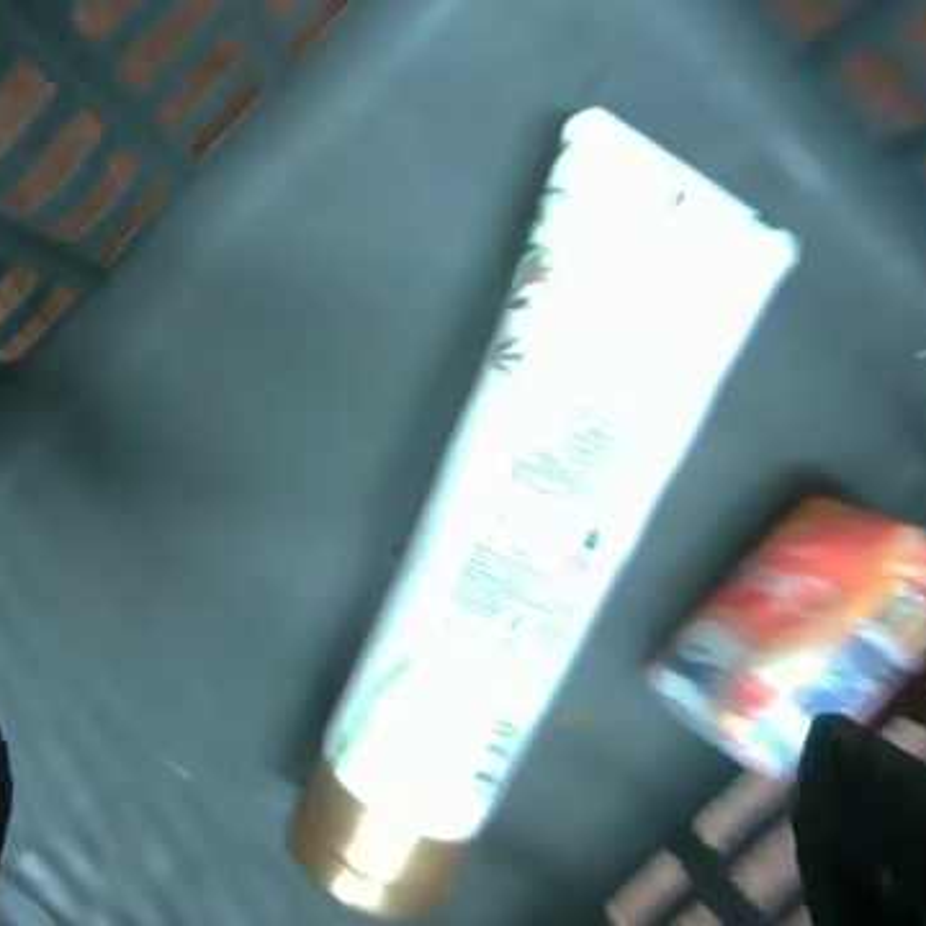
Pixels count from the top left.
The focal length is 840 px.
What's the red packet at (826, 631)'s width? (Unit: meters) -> 0.049 m.
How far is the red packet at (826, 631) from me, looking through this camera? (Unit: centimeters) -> 20.3 cm.
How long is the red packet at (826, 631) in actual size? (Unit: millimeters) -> 73 mm.
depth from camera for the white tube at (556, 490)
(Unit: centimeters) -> 20.6 cm.
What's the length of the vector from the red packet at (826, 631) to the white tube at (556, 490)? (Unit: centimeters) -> 7.4 cm.
